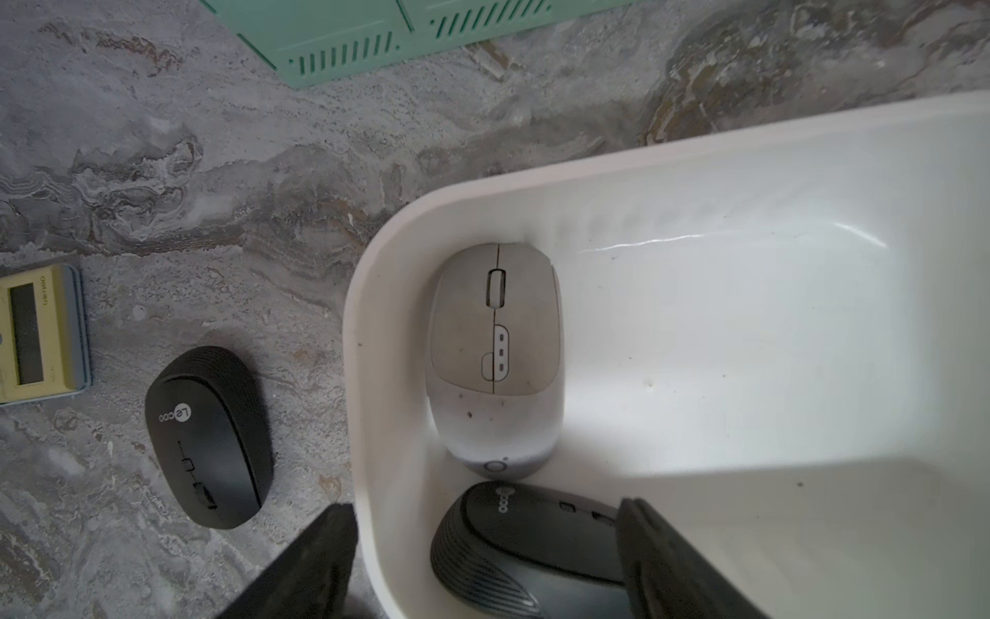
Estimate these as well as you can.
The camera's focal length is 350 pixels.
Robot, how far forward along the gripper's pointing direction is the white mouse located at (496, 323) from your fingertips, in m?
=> 0.069 m
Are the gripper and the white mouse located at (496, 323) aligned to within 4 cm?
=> Yes
